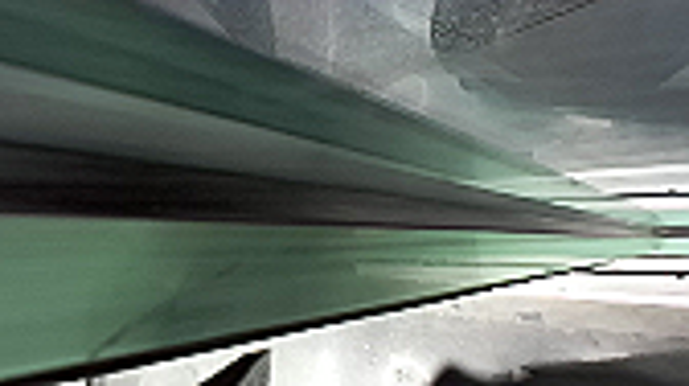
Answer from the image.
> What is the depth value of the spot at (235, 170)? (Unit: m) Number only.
0.103
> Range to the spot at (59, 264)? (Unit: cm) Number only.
7.1
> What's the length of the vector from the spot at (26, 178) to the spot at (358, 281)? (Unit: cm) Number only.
9.6
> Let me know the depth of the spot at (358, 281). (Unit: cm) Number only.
13.2
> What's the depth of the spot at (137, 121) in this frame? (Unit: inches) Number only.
3.4
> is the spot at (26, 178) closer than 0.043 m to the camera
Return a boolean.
False
